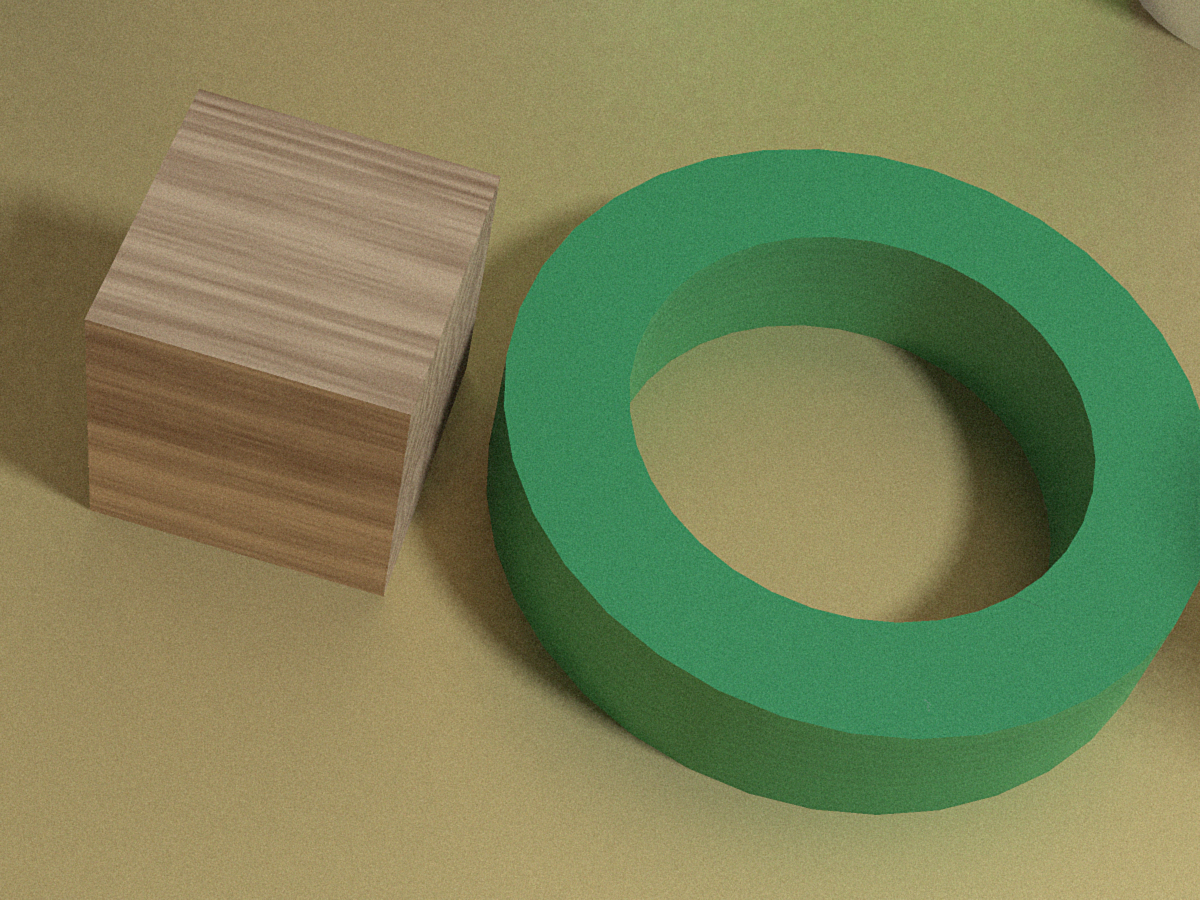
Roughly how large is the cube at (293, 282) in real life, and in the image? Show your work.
Physical size ≈ 6.8 cm
Opposite edges: (216, 546), (338, 130)
Size in pixels = √((338 - 216)² + (546 - 130)²) = 434 px
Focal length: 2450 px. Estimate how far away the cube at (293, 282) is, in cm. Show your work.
Distance = focal length × physical size / size in pixels = 2450 × 6.8 / 434 = 38.4 cm
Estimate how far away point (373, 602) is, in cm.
38.5
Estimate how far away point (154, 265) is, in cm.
35.6
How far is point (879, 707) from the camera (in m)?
0.359
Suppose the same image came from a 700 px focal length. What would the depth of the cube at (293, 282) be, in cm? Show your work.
Distance = focal length × physical size / size in pixels = 700 × 6.8 / 434 = 11.0 cm
